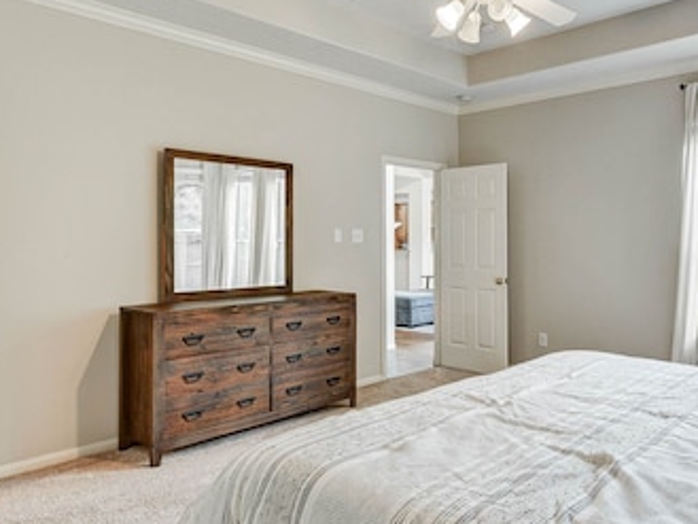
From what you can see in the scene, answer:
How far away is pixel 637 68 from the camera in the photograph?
176 inches

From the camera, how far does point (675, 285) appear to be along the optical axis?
4333mm

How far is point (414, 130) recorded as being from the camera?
18.5 feet

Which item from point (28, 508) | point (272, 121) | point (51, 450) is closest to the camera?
point (28, 508)

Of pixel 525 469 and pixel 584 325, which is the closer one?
pixel 525 469

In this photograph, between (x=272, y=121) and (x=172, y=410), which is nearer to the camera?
(x=172, y=410)

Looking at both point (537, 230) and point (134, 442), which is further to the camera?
point (537, 230)

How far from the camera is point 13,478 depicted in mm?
3606

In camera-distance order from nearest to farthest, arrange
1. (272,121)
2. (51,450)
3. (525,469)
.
(525,469) → (51,450) → (272,121)

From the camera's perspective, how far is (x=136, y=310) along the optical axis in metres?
3.84

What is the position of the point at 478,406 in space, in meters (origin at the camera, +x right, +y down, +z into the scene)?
(0.47, 0.51, 2.07)

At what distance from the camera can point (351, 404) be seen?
468 centimetres

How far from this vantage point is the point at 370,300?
17.5ft

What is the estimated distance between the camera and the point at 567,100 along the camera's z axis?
5.03 metres

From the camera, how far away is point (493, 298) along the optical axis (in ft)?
18.2

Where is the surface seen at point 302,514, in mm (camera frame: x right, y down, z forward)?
(-100, 606, 1478)

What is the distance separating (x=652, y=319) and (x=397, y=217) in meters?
6.29

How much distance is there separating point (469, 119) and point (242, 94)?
8.01 ft

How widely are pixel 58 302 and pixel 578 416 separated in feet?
10.1

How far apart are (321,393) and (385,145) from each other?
7.51 feet

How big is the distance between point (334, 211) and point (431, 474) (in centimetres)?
374

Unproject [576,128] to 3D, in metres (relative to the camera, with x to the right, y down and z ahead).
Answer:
(2.01, -1.18, 4.98)

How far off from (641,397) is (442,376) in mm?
3561
